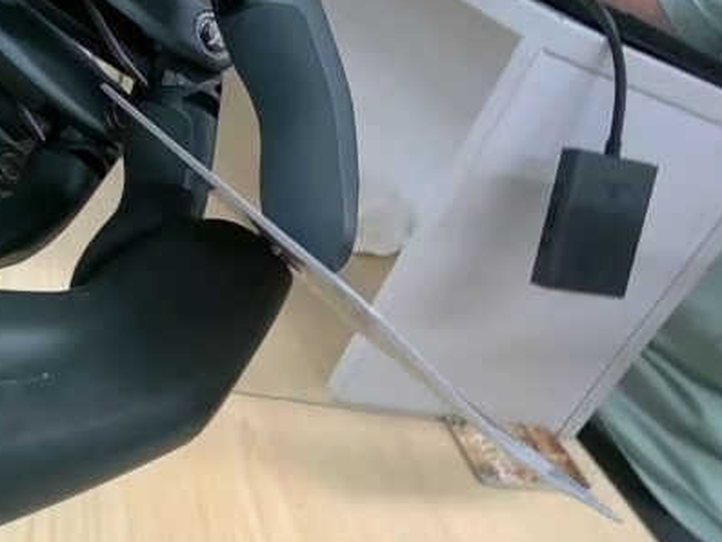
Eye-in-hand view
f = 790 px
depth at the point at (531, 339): 524mm
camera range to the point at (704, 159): 488mm
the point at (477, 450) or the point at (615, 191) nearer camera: the point at (615, 191)
